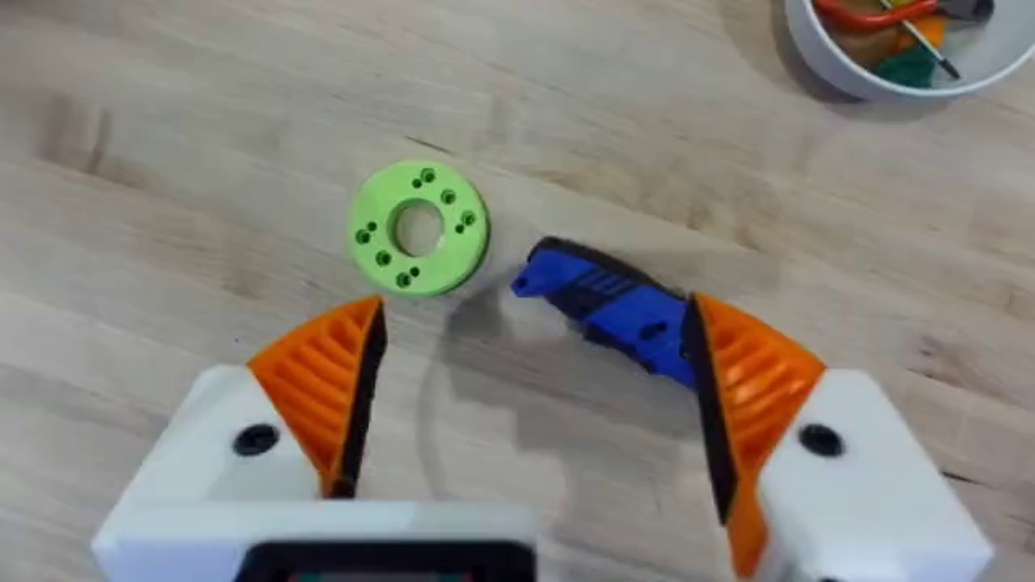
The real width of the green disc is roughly 9 centimetres.
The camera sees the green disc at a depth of 38 centimetres.
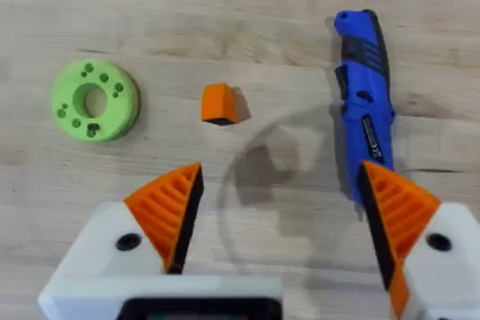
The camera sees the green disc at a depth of 35 centimetres.
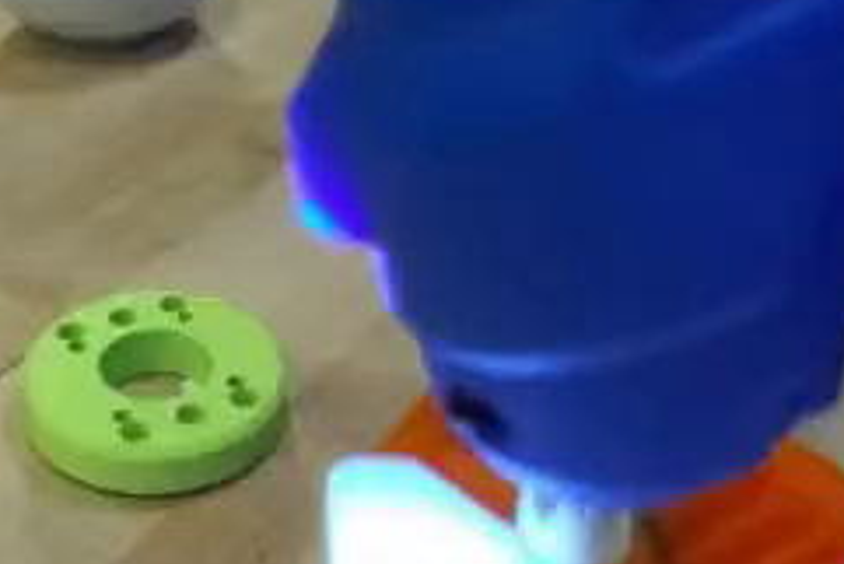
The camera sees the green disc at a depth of 45 centimetres.
